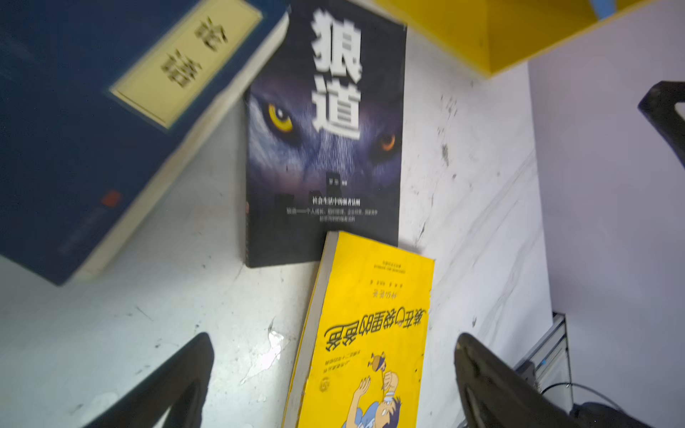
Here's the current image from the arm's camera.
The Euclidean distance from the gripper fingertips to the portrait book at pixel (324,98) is 174 millimetres.
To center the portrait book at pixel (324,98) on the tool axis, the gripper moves 7 millimetres left and 76 millimetres up.
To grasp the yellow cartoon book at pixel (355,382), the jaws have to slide right.
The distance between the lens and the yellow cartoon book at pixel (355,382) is 196 millimetres.
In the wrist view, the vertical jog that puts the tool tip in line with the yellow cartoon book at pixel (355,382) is 117 millimetres down.
